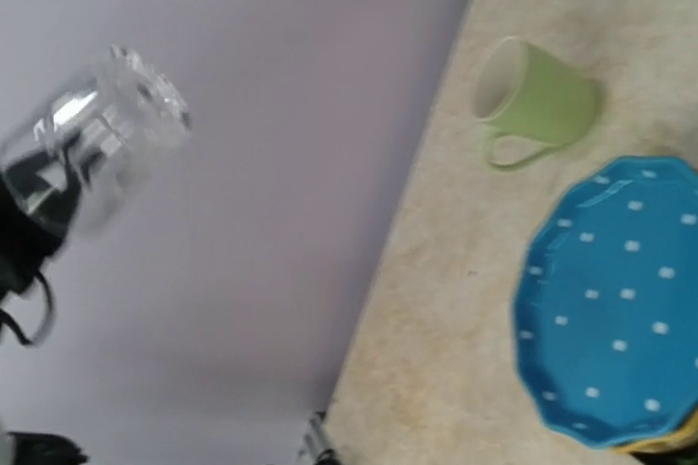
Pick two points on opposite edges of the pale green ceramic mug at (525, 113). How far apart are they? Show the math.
True span ≈ 10.5 cm
Edge pixels: (477, 85), (573, 141)
Apparent span = √((573 − 477)² + (141 − 85)²) = 111 px
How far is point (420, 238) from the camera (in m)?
0.813
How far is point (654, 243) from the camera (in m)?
0.395
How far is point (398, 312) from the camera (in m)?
0.809
